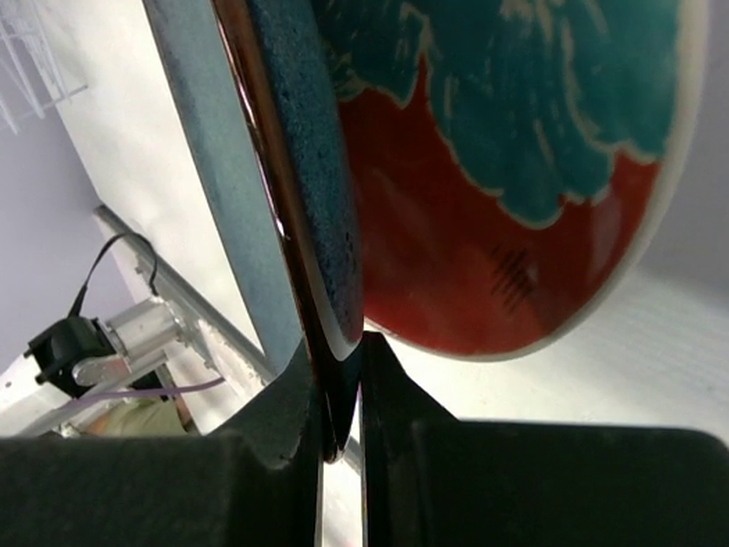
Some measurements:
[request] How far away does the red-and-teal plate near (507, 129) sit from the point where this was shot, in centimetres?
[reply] 13.9 centimetres
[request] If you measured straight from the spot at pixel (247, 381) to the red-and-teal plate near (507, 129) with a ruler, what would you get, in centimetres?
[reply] 48.8 centimetres
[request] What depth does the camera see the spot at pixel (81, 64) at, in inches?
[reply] 19.8 inches
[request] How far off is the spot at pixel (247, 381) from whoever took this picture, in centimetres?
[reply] 57.5 centimetres
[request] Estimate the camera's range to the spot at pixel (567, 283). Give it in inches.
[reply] 5.4 inches
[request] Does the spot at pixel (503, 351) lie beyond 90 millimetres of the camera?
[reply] yep
